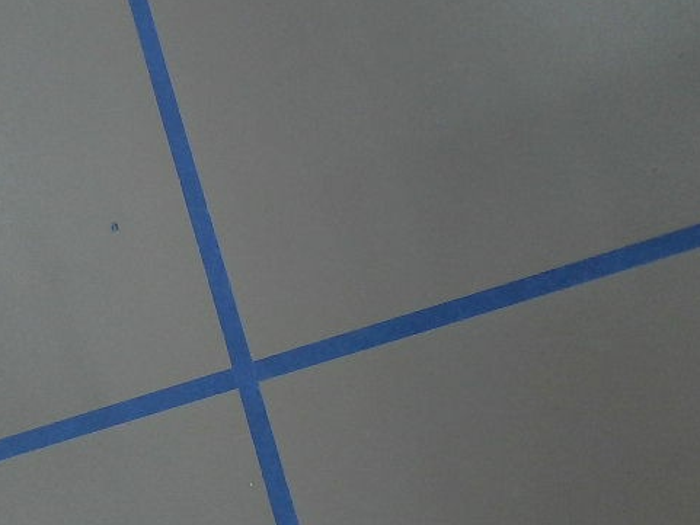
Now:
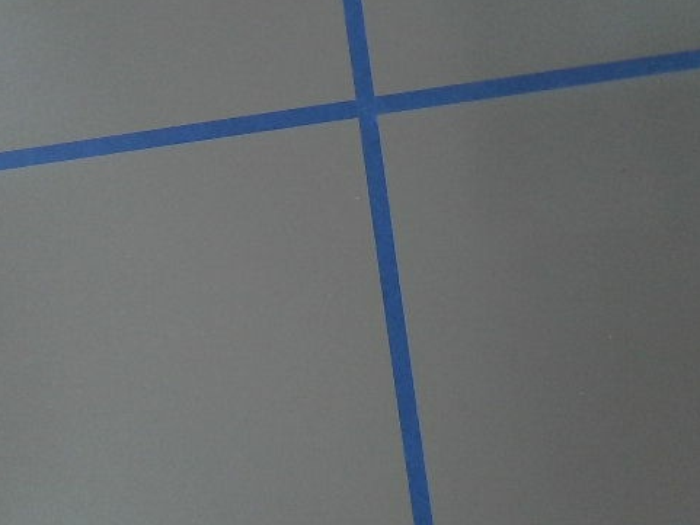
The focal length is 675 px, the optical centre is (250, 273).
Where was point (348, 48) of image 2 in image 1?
[216, 312]
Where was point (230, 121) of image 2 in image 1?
[99, 412]
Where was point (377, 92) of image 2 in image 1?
[255, 356]
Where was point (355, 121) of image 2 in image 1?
[235, 392]
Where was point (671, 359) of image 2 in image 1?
out of view
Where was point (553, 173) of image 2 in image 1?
[472, 422]
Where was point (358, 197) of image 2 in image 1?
[252, 481]
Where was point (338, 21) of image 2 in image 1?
[200, 284]
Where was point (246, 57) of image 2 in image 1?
[108, 338]
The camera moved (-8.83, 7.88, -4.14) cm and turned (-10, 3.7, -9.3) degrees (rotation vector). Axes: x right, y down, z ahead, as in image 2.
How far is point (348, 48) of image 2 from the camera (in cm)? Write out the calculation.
Same point in image 1: (216, 312)
Lens distortion: small
With the camera's turn undone = (216, 312) rotated by (10, -3.7, 9.3) degrees = (176, 184)
Parallax in x = 176 − 348 = -172 px
Pixels from centre = 176 − 250 = -74 px
Depth = (focal length × move right − pixels from centre × move ahead) / parallax = (675 × (-8.83) − (-74) × (-4.14)) / (-172) = (-5960.25 − 306.36) / (-172) = -6266.61 / (-172) = 36.4 cm
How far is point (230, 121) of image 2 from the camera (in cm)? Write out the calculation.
Same point in image 1: (99, 412)
Lens distortion: small
With the camera's turn undone = (99, 412) rotated by (10, -3.7, 9.3) degrees = (45, 265)
Parallax in x = 45 − 230 = -185 px
Pixels from centre = 45 − 250 = -205 px
Depth = (focal length × move right − pixels from centre × move ahead) / parallax = (675 × (-8.83) − (-205) × (-4.14)) / (-185) = (-5960.25 − 848.7) / (-185) = -6808.95 / (-185) = 36.8 cm
